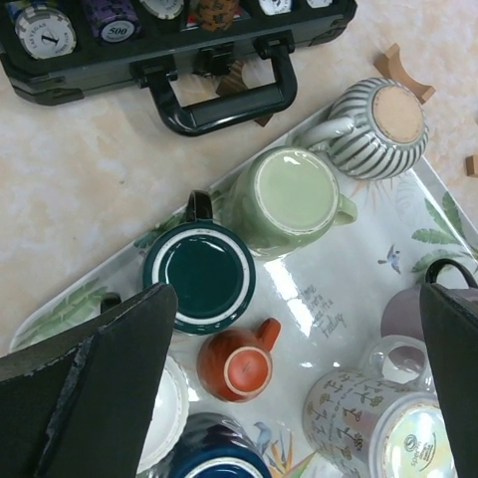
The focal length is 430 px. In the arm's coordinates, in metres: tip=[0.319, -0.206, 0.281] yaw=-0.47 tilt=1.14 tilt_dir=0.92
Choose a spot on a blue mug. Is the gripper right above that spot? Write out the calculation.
Blue mug: pixel (213, 452)
Going straight down, the gripper lands at: (210, 319)
Offset right in the picture: about 0.007 m
Offset up in the picture: about -0.089 m
Picture right, in the arm's axes = (cos(yaw), sin(yaw)) = (cos(-0.47), sin(-0.47)) = (0.892, -0.453)
Picture up, in the arm's axes = (-sin(yaw), cos(yaw)) = (0.453, 0.892)
Move = offset right * picture right + offset up * picture up = 0.007 * (0.892, -0.453) + (-0.089) * (0.453, 0.892) = (-0.034, -0.083) m
New position = tip + move = (0.319, -0.206) + (-0.034, -0.083) = (0.285, -0.289) m
Distance to move = sqrt((-0.034)^2 + (-0.083)^2) = 0.090 m
Lined up (within 0.02 m)? 0.090 >= 0.02, so no
